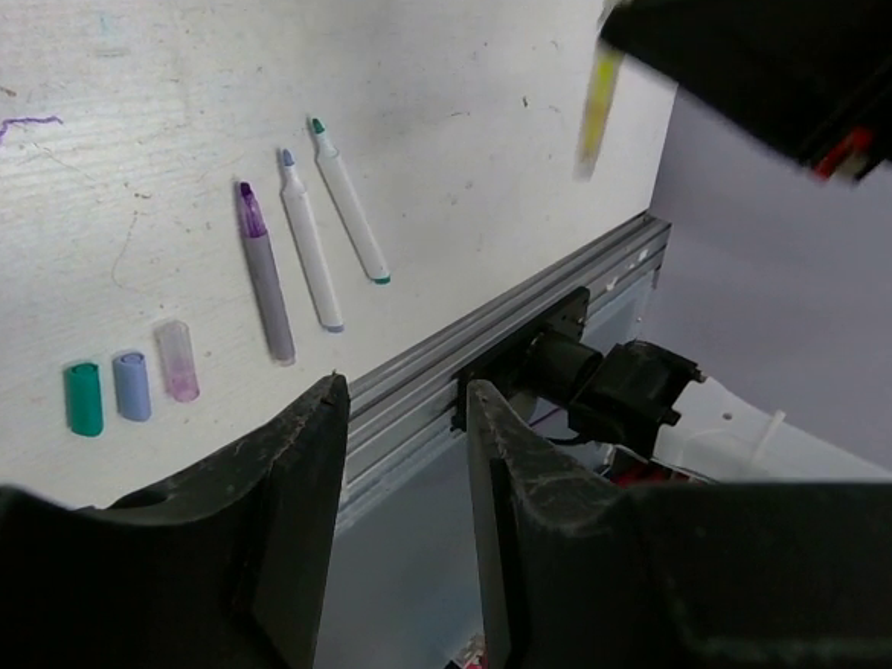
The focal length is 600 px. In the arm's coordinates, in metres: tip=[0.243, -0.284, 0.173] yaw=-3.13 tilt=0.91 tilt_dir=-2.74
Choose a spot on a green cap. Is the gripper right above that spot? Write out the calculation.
Green cap: at (84, 409)
Spot straight below the gripper: (110, 226)
Offset right in the image ≈ -0.035 m
Offset up in the image ≈ -0.070 m
Image right, in the arm's axes = (cos(yaw), sin(yaw)) = (cos(-3.13), sin(-3.13)) = (-1.000, -0.012)
Image up, in the arm's axes = (-sin(yaw), cos(yaw)) = (0.012, -1.000)
Move = offset right · image right + offset up · image up = -0.035 · (-1.000, -0.012) + (-0.070) · (0.012, -1.000) = (0.034, 0.070) m
Target = tip + move = (0.243, -0.284) + (0.034, 0.070) = (0.277, -0.214) m
Distance to move = √(0.034² + 0.070²) = 0.078 m
Lined up (within 0.02 m)? 0.078 ≥ 0.02, so no
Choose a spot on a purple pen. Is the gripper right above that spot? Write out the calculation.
Purple pen: at (261, 261)
Spot straight below the gripper: (110, 226)
Offset right in the image ≈ 0.059 m
Offset up in the image ≈ -0.036 m
Image right, in the arm's axes = (cos(yaw), sin(yaw)) = (cos(-3.13), sin(-3.13)) = (-1.000, -0.012)
Image up, in the arm's axes = (-sin(yaw), cos(yaw)) = (0.012, -1.000)
Move = offset right · image right + offset up · image up = 0.059 · (-1.000, -0.012) + (-0.036) · (0.012, -1.000) = (-0.059, 0.035) m
Target = tip + move = (0.243, -0.284) + (-0.059, 0.035) = (0.184, -0.249) m
Distance to move = √((-0.059)² + 0.035²) = 0.069 m
Lined up (within 0.02 m)? 0.069 ≥ 0.02, so no
